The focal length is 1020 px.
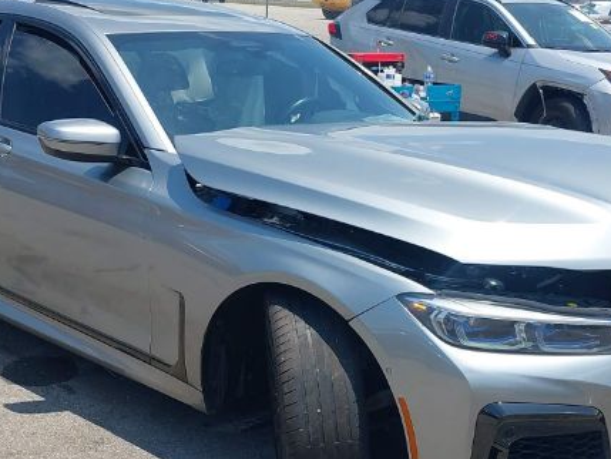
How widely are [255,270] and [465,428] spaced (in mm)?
886

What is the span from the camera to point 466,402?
2.98 m

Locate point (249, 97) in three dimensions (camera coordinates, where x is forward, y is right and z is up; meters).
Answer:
(4.44, -0.24, 0.57)

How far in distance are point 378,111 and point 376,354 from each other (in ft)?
6.35

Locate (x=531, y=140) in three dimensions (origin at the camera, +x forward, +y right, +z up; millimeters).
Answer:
(4120, 906, 354)

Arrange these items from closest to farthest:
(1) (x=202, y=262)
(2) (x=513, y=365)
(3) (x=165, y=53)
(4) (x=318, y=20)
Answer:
(2) (x=513, y=365) → (1) (x=202, y=262) → (3) (x=165, y=53) → (4) (x=318, y=20)

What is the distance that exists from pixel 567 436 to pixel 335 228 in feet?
3.17

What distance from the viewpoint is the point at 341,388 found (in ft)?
10.6

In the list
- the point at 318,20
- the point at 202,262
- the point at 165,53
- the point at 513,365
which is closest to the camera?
the point at 513,365

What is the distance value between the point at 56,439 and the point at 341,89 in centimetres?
207

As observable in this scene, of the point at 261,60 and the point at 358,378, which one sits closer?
the point at 358,378

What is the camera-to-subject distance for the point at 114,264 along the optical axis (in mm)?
3962

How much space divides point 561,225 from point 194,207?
1308mm

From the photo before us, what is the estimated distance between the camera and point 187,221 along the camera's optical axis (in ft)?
12.1

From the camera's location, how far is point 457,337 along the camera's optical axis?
3.01m

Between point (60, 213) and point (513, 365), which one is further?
point (60, 213)

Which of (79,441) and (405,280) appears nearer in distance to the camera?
(405,280)

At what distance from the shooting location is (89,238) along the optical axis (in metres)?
4.05

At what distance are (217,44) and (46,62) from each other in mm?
744

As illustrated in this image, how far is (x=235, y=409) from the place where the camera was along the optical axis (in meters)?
4.02

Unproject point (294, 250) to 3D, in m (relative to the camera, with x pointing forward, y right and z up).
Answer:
(3.34, -0.04, -0.07)

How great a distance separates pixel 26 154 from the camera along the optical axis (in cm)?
434

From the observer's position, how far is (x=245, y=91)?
4438 mm
